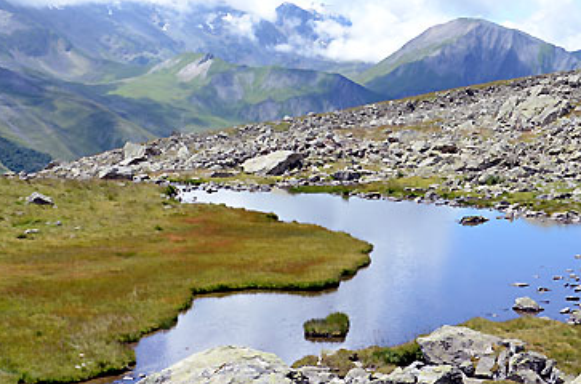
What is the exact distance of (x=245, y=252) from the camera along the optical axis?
238 feet

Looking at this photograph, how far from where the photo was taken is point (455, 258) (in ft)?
232

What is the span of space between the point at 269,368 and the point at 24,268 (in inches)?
1694

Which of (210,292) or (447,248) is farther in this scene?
(447,248)

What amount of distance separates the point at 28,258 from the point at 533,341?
50035 millimetres

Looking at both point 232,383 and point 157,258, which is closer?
point 232,383

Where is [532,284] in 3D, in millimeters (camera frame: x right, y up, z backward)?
(23590, -9010, -58756)

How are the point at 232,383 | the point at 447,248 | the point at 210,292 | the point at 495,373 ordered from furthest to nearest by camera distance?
the point at 447,248, the point at 210,292, the point at 495,373, the point at 232,383

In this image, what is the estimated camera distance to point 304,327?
47.5 meters

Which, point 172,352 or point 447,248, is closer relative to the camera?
point 172,352

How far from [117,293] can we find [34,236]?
26.4m

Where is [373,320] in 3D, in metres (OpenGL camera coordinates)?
(6.86, -10.64, -49.75)

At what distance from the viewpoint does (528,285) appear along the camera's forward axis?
5829 centimetres

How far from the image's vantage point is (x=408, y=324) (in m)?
48.8

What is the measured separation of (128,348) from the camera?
4318cm

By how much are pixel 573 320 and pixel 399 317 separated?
13.3m

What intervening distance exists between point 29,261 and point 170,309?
806 inches

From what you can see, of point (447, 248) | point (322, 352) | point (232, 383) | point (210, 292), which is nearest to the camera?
point (232, 383)

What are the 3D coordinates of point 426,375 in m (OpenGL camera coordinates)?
(6.73, -9.08, -29.86)

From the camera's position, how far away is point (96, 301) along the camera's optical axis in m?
51.2

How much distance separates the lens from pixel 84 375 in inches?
1494

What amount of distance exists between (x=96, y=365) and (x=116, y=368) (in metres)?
1.24

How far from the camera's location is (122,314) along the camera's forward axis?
160 ft
